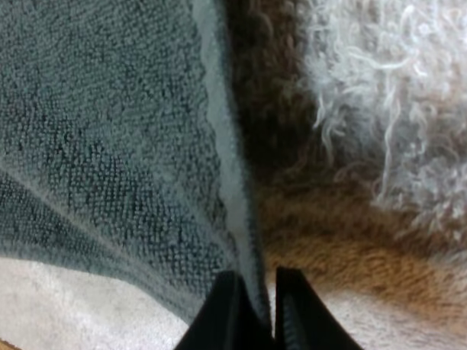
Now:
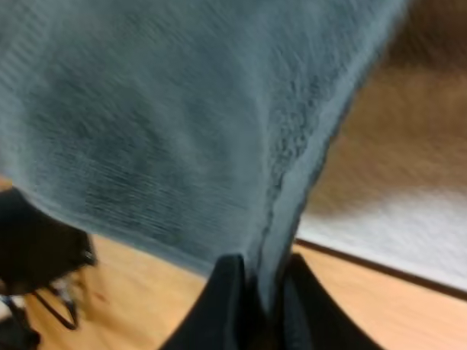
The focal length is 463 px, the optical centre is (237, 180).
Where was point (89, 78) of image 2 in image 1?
out of view
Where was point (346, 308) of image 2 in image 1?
out of view
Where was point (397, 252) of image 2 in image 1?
out of view
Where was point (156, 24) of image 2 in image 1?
out of view
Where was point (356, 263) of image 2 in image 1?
out of view
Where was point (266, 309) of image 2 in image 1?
on the gripper
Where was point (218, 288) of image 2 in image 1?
on the gripper
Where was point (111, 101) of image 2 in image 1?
out of view
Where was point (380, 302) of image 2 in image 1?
out of view
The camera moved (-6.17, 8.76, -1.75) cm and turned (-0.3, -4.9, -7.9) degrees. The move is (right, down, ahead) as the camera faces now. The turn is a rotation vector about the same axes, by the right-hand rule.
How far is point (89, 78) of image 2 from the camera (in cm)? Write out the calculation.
In image 1: out of view, so can't triangulate
Depth: about 17.4 cm
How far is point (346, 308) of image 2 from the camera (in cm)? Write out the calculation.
In image 1: out of view, so can't triangulate
Depth: about 24.3 cm
